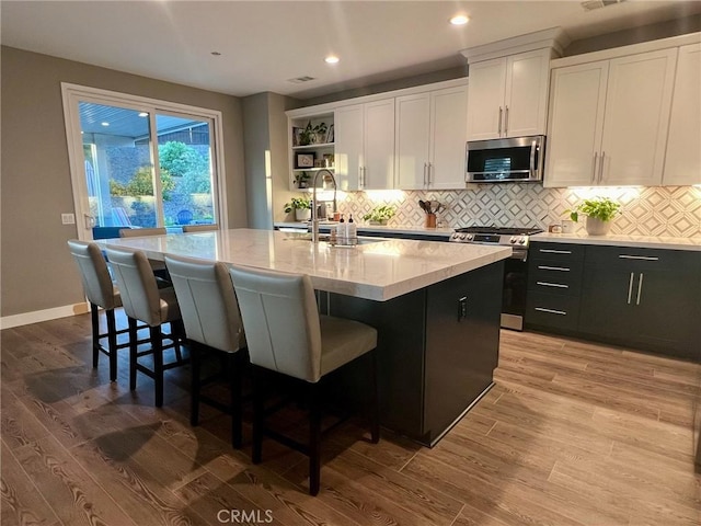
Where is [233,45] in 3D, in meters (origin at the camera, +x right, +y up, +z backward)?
(-1.13, 2.10, -3.82)

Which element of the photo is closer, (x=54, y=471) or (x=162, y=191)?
(x=54, y=471)

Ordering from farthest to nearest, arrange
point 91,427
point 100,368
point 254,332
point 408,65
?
point 408,65
point 100,368
point 91,427
point 254,332

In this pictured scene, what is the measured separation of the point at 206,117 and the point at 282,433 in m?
4.82

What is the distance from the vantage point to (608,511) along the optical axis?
1628 millimetres

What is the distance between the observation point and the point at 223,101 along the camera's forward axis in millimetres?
5695

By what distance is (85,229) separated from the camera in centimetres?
447

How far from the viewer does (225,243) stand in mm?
2805

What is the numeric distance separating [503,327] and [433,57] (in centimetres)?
290

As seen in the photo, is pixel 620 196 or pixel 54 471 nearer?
pixel 54 471

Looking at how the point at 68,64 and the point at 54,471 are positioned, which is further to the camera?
the point at 68,64

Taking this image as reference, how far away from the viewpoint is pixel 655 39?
3352 mm

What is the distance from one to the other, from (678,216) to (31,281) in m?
6.26

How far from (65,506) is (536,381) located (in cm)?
275

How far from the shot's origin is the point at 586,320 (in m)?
3.49

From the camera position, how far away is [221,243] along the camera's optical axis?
281 cm

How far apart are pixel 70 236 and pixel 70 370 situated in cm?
203

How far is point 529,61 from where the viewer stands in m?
3.68

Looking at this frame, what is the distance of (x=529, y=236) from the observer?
368 cm

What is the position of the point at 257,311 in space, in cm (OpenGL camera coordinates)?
(-39, -20, -165)

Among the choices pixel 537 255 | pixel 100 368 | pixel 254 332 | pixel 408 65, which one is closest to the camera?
pixel 254 332

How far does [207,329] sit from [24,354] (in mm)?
2425

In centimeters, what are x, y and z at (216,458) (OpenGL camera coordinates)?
(-66, -97, -196)
